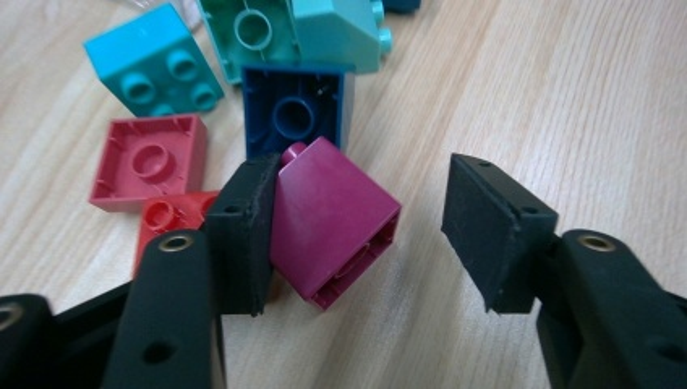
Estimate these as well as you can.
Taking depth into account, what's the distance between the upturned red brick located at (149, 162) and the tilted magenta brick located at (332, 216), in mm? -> 76 millimetres
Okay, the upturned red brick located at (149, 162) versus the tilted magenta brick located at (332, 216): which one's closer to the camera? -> the tilted magenta brick
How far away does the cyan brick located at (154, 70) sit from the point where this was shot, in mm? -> 115 millimetres
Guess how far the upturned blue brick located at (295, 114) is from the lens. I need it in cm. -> 11 centimetres
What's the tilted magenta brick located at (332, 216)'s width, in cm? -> 3 centimetres
